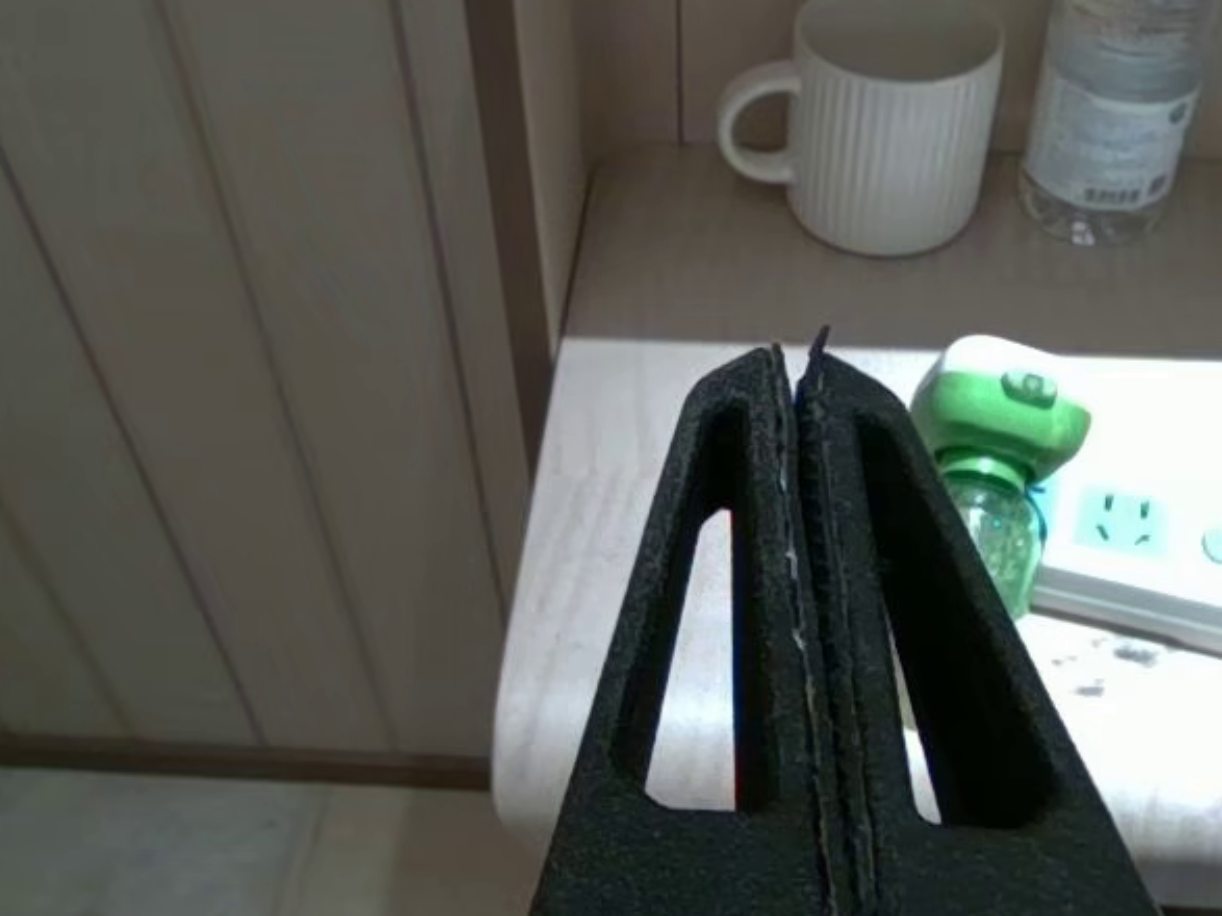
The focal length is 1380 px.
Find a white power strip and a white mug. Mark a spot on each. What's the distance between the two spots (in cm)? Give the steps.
White power strip: pixel (1166, 563), depth: about 47.7 cm
White mug: pixel (881, 115), depth: about 57.5 cm
Difference in the image plane: about 19.8 cm
Depth difference = 57.5 - 47.7 = 9.8 cm
Distance = sqrt(difference in the image plane^2 + depth difference^2) = sqrt(19.8^2 + 9.8^2) = 22.1 cm
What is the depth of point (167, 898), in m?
1.242
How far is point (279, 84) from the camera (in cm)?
73.6
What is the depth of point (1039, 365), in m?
0.425
